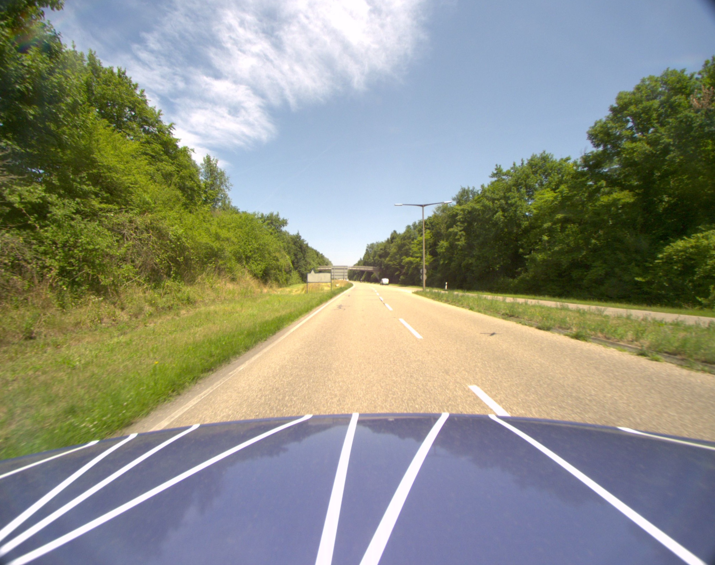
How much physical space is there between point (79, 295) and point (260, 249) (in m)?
17.5

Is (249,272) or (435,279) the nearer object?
(249,272)

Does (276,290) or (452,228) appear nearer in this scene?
(276,290)

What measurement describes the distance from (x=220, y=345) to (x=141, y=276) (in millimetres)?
7174

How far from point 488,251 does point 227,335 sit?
31964 millimetres

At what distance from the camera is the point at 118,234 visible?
10.4 meters

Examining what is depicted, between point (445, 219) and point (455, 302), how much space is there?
37.6m

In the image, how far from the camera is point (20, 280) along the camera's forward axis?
6.88 metres

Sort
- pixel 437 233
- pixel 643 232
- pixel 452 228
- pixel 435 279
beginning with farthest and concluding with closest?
pixel 437 233 > pixel 435 279 > pixel 452 228 > pixel 643 232

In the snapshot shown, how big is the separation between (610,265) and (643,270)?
2.68 meters

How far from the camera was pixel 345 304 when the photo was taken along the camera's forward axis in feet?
56.4

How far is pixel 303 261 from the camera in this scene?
75870 millimetres

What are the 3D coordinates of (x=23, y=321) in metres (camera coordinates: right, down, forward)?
(-7.69, 0.90, 6.07)

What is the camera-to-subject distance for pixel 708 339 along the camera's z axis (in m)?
5.82

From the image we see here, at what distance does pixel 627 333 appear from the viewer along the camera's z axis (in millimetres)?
6909

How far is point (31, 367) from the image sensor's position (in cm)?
527

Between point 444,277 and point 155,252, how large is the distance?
45.2 m

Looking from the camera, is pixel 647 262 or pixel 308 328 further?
pixel 647 262

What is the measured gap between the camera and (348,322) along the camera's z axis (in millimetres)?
10178

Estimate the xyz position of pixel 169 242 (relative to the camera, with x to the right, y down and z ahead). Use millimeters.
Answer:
(-8796, -1885, 12328)

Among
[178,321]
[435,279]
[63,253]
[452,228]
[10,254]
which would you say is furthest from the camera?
[435,279]

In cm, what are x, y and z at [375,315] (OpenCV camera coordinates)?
(79, 146, 1164)

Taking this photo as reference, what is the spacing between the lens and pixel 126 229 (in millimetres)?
10631
